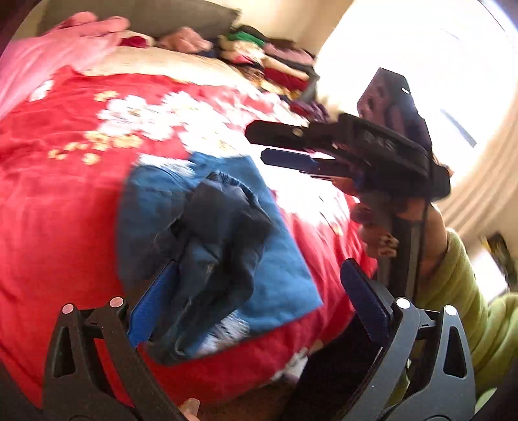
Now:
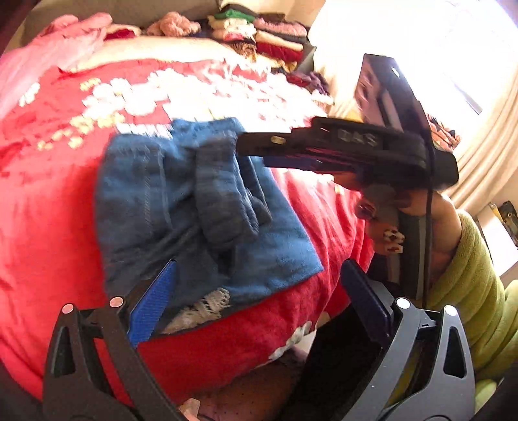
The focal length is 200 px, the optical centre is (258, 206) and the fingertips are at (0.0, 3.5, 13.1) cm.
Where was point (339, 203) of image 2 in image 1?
[337, 243]
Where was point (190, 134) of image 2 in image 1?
[209, 170]
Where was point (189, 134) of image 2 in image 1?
[208, 170]
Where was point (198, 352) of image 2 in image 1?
[214, 373]
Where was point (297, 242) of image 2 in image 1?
[302, 281]
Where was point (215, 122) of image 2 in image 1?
[231, 159]
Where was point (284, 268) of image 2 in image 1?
[291, 304]
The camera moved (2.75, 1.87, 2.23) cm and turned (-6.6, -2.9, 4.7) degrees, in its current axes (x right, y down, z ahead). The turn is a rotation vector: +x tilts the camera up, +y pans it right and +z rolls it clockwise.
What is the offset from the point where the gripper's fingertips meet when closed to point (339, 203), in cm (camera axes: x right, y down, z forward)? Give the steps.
Same point in image 1: (337, 243)
Lens distortion: too large to triangulate
Estimated depth ≈ 27.6 cm
Right of the camera ≈ 11.8 cm
Down from the camera ≈ -0.5 cm
From the fingertips = (right, down, depth) − fingertips = (11.8, -0.5, 27.6) − (0.0, 3.5, 13.1) = (11.8, -4.0, 14.5) cm
Is that point where the fingertips would close? no
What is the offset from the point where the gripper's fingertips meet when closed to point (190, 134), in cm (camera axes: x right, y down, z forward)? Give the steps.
Same point in image 1: (209, 170)
Lens distortion: too large to triangulate
Estimated depth ≈ 21.3 cm
Right of the camera ≈ -7.9 cm
Down from the camera ≈ -8.5 cm
From the fingertips = (right, down, depth) − fingertips = (-7.9, -8.5, 21.3) − (0.0, 3.5, 13.1) = (-7.9, -12.0, 8.2) cm
Is that point where the fingertips would close? no
